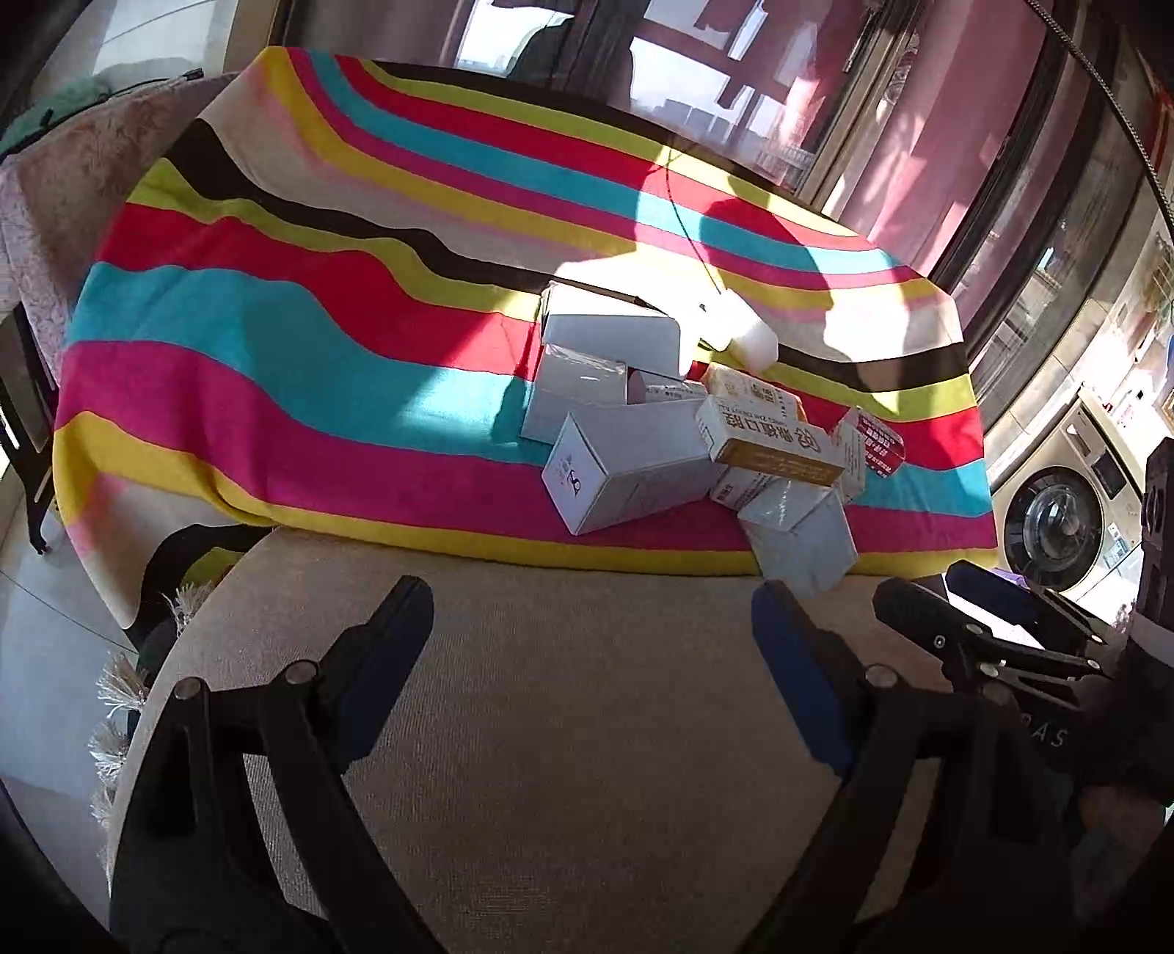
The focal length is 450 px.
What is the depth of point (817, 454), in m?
0.202
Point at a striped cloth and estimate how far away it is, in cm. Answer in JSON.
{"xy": [303, 336], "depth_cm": 17.8}
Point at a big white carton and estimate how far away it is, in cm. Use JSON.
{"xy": [617, 465], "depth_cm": 16.9}
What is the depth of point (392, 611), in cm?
9.2
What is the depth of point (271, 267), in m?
0.178
